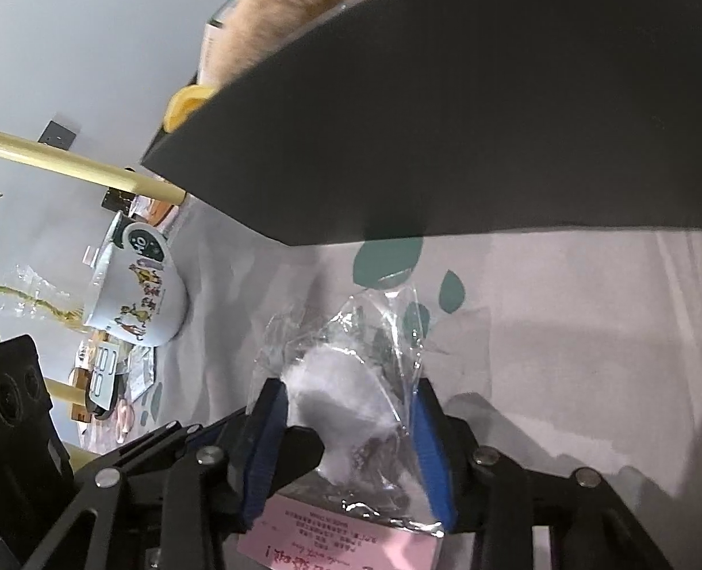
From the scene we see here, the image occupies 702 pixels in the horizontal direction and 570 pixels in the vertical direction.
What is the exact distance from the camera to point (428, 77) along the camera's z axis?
0.253 feet

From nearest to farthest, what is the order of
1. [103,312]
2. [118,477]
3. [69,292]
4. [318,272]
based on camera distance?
[118,477]
[318,272]
[103,312]
[69,292]

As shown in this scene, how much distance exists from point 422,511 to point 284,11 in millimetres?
173

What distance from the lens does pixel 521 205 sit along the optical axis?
12.0cm

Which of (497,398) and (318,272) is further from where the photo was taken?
(318,272)

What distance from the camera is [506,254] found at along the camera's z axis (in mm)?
139

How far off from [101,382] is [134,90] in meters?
0.723

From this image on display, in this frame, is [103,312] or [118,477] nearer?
[118,477]

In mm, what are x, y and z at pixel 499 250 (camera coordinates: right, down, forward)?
(64, -15, 141)

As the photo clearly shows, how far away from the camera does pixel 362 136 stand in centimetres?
10.8

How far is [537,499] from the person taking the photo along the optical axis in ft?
0.203

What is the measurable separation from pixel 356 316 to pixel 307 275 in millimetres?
61

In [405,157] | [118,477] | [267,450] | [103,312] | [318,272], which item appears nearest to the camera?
[118,477]

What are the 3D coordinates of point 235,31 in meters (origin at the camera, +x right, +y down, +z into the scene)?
(-0.034, -0.076, 0.081)

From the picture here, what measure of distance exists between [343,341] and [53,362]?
30.75 inches

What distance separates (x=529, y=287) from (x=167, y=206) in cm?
52.0

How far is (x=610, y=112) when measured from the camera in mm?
64

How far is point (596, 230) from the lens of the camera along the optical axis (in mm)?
115

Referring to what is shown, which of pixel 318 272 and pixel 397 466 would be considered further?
pixel 318 272

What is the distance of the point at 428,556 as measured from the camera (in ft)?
0.321

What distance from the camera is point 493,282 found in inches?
5.45

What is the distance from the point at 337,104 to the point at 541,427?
0.414 feet

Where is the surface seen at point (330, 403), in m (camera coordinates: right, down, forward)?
(-0.008, 0.045, 0.130)
